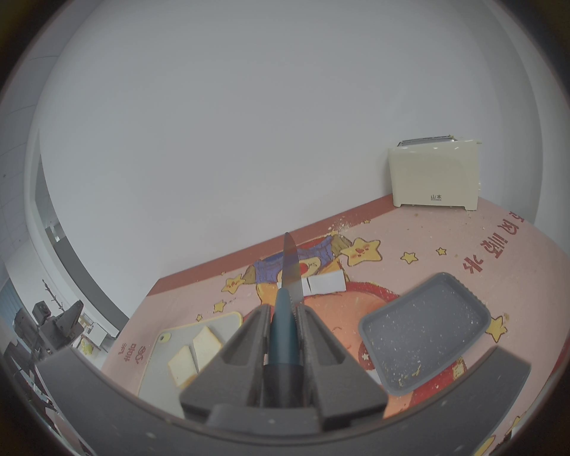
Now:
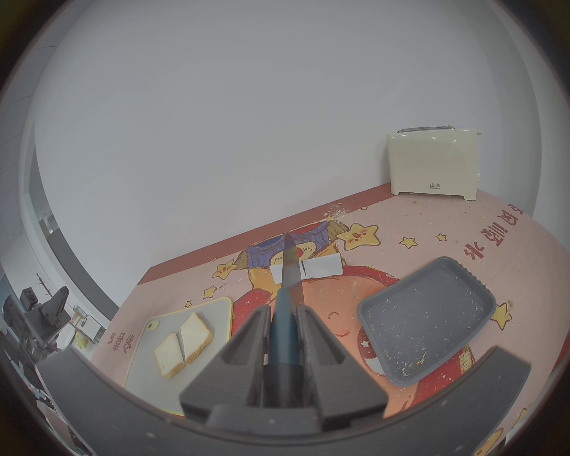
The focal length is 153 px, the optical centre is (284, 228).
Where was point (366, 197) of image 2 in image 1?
[369, 210]
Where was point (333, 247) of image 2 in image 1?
[337, 263]
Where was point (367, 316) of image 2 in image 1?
[368, 331]
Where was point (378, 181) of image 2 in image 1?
[380, 192]
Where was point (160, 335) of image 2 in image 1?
[173, 347]
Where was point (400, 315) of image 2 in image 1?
[398, 330]
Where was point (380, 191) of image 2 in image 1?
[382, 203]
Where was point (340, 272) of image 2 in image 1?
[343, 289]
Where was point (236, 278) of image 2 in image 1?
[245, 293]
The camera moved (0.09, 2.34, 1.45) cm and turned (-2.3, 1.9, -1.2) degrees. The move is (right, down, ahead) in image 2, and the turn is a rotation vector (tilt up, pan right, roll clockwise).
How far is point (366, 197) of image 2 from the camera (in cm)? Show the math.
Match in image 1: (369, 210)
Lens distortion: too large to triangulate
Depth by eye ≈ 39.9 cm
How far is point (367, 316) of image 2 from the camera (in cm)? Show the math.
Match in image 1: (368, 331)
Lens distortion: too large to triangulate
Depth by eye ≈ 15.2 cm
